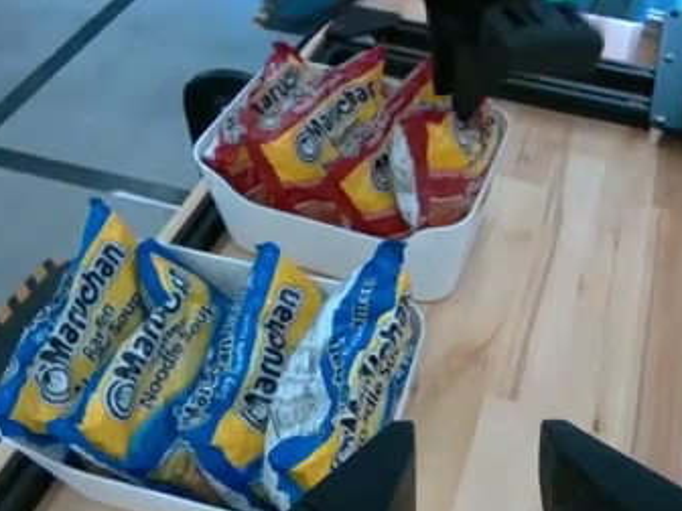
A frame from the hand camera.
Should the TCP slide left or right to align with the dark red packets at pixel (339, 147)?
Left, as far as I can tell.
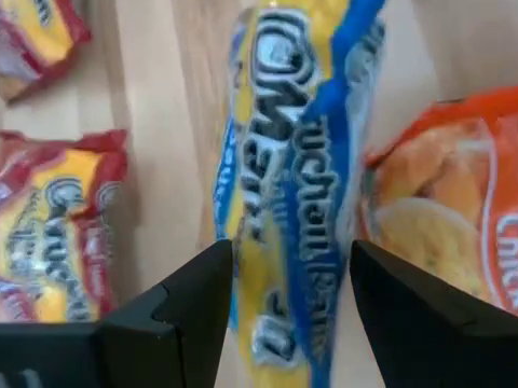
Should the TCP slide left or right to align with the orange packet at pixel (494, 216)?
Right, as far as I can tell.
